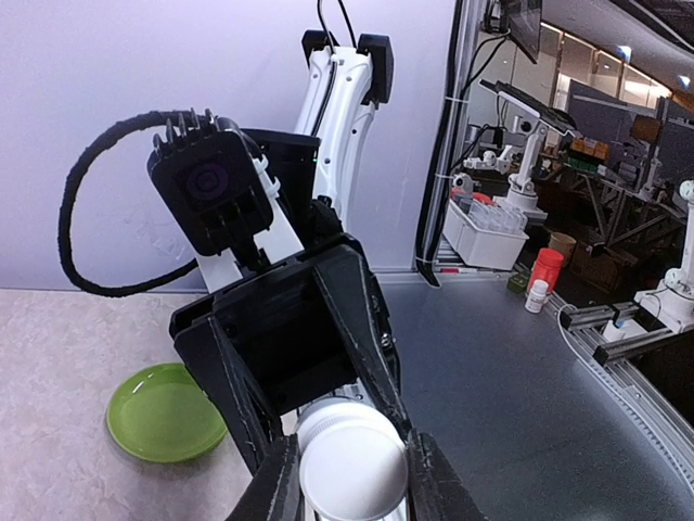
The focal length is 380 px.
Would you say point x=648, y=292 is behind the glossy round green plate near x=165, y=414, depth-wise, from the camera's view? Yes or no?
yes

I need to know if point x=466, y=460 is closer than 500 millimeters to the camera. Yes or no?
yes

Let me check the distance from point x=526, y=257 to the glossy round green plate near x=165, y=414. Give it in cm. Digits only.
83.0

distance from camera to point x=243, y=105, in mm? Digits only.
580

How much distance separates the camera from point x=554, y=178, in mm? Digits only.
3501

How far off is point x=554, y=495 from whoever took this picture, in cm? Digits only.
33.0

